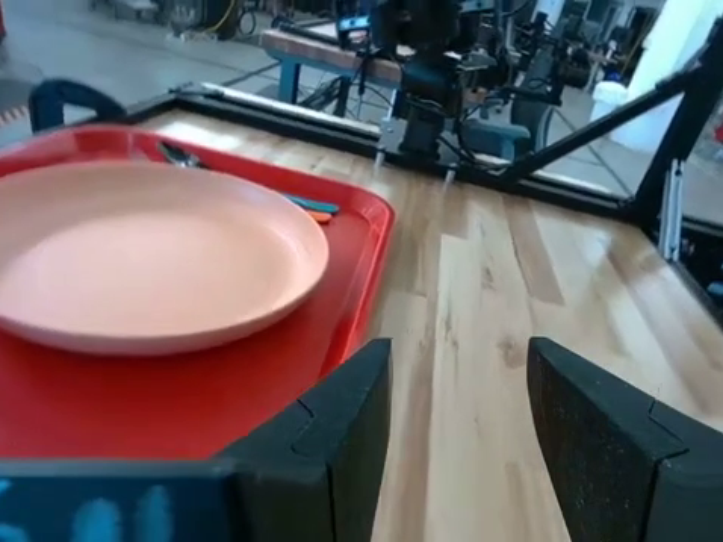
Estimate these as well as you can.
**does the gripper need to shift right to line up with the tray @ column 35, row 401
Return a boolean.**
False

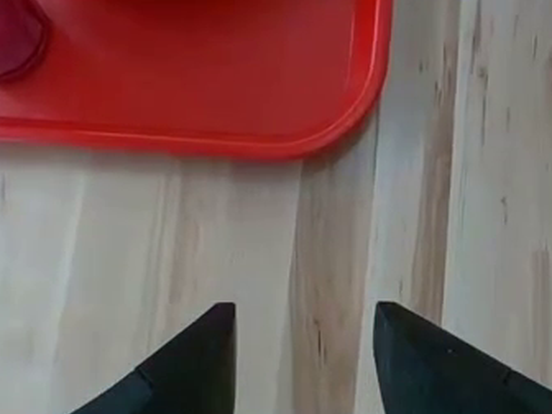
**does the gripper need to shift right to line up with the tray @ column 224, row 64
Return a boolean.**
False

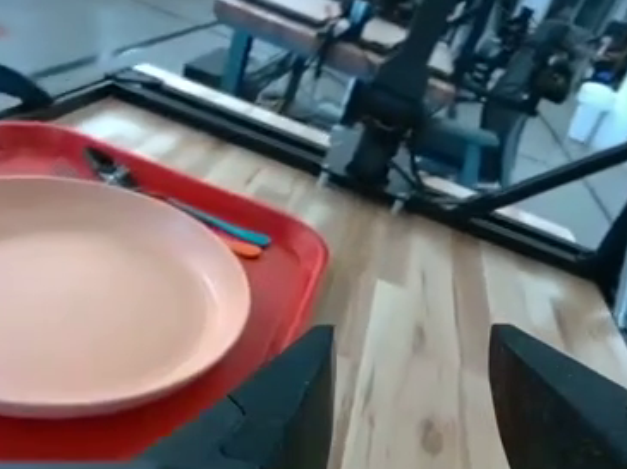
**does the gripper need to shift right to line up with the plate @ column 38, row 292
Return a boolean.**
False

